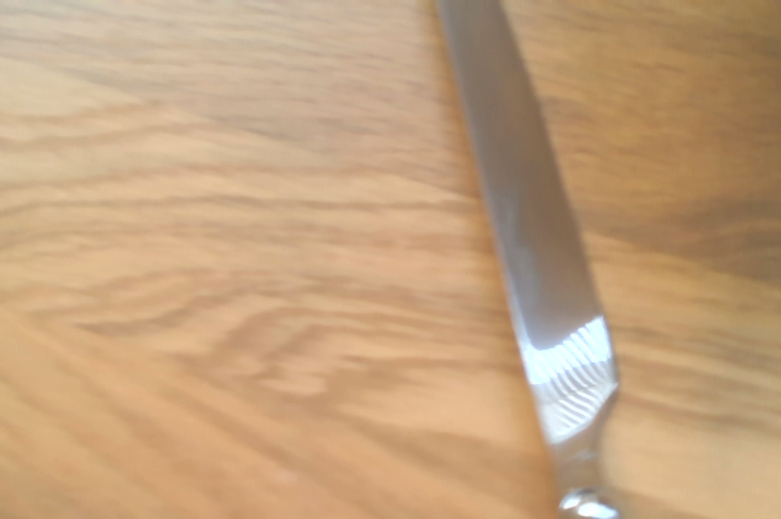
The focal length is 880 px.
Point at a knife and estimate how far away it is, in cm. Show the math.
Position in the image: (559, 326)
Endpoints: (521, 355), (608, 336)
Apparent size = √((608 - 521)² + (355 - 336)²) = 89 px
True size ≈ 1.8 cm
Depth = focal length · true size / apparent size = 880 · 1.8 / 89 = 17.8 cm
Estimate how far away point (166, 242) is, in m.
0.180
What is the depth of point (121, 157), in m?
0.181
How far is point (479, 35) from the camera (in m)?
0.179
